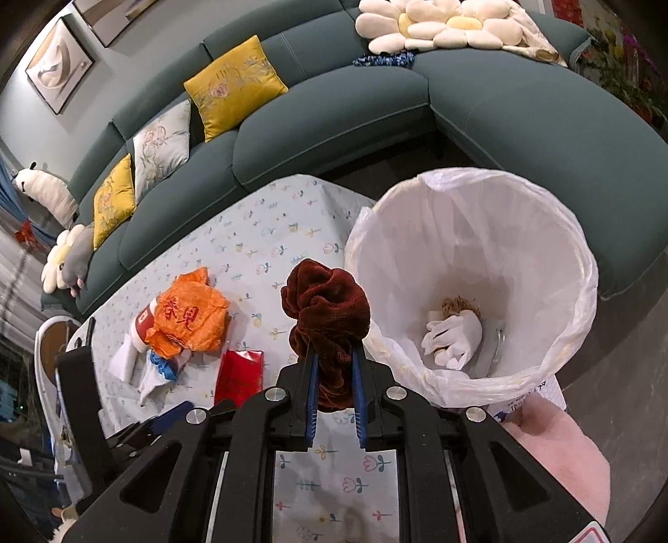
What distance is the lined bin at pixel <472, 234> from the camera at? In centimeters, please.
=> Maybe 31.2 centimeters.
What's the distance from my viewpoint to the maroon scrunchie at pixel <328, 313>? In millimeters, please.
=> 101 millimeters from the camera.
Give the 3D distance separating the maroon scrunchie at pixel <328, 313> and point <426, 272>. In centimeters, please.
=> It comes to 32.1 centimeters.
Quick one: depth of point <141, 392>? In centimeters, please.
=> Roughly 29.9 centimeters from the viewpoint.
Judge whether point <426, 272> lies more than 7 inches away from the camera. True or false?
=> True
